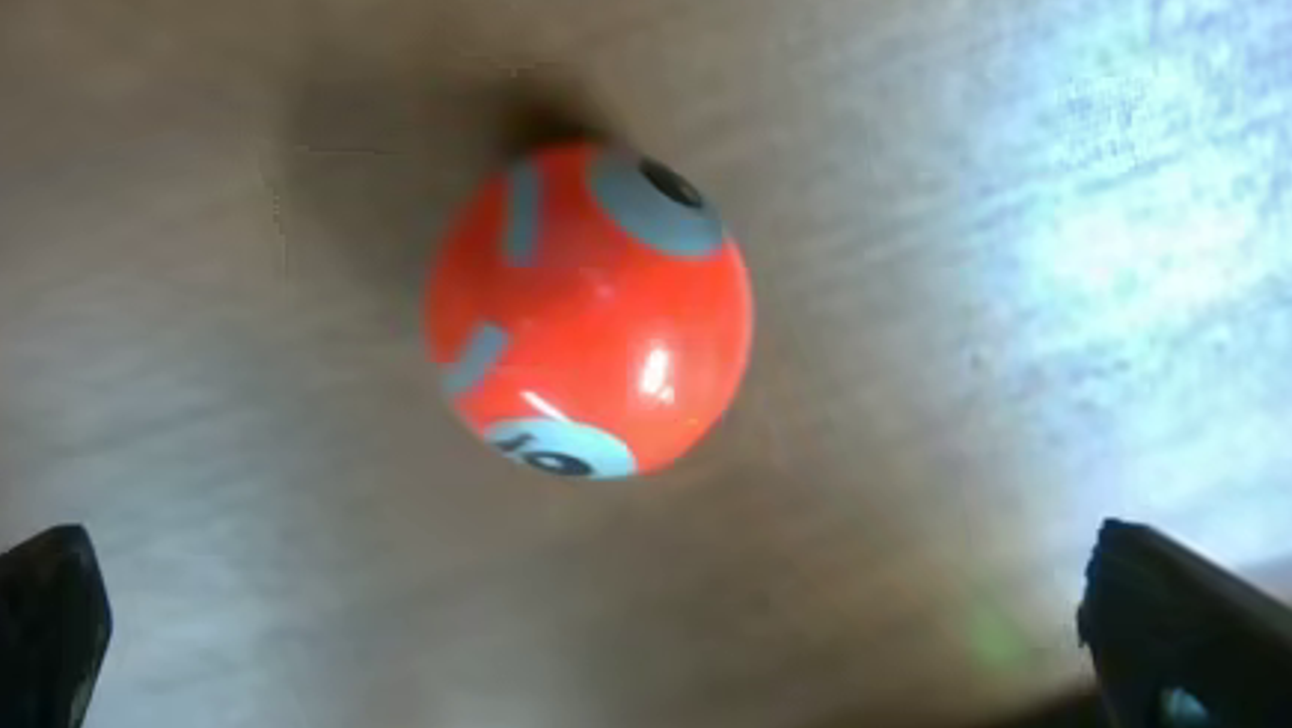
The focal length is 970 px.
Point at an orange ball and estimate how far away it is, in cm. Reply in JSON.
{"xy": [589, 289], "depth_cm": 14.8}
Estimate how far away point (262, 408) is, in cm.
21.7
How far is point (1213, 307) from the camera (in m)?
0.219
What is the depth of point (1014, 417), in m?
0.229
